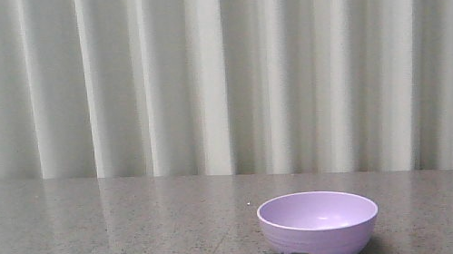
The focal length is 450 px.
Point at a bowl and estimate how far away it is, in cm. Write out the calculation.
Pixel: (326, 234)
Opposite edges: (261, 228), (372, 228)
Apparent size = 372 - 261 = 111 px
Physical size ≈ 11.4 cm
Distance from the camera = focal length · physical size / apparent size = 450 · 11.4 / 111 = 46.2 cm
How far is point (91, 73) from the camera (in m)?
0.916
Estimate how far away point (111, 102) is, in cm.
94.8
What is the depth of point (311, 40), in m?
0.886
